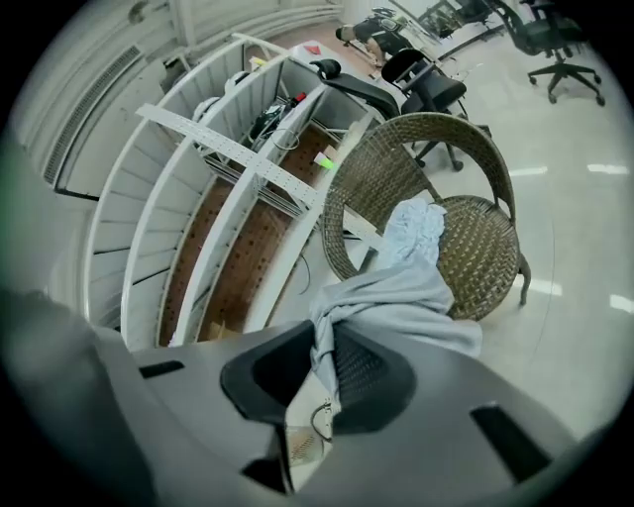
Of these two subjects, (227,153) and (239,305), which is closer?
(227,153)

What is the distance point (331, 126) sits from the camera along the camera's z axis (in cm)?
133.4

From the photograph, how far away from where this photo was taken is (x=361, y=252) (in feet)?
3.301

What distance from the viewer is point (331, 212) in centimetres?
53.1

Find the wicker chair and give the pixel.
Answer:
(486, 247)

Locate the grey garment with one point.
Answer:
[396,297]

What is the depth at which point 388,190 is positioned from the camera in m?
0.478

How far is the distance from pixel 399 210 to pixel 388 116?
85.9 cm

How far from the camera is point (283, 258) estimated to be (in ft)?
3.003

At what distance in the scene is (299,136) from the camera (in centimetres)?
137.2

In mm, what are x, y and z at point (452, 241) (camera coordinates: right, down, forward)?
(356, -22, 329)

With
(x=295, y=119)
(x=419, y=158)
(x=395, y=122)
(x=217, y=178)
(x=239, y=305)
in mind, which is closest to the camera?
(x=395, y=122)

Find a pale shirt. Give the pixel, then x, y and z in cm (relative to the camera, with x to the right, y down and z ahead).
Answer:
[414,229], at (28.3, -6.1, 40.8)

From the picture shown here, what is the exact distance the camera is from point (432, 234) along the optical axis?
37.3 centimetres

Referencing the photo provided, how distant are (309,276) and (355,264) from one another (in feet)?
2.092

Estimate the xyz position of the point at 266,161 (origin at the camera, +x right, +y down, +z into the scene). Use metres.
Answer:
(-0.294, -0.478, 0.723)

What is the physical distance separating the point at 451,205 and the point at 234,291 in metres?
1.646

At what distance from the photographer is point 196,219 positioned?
1119 millimetres

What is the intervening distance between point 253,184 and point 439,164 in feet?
4.499

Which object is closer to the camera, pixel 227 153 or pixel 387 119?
pixel 227 153
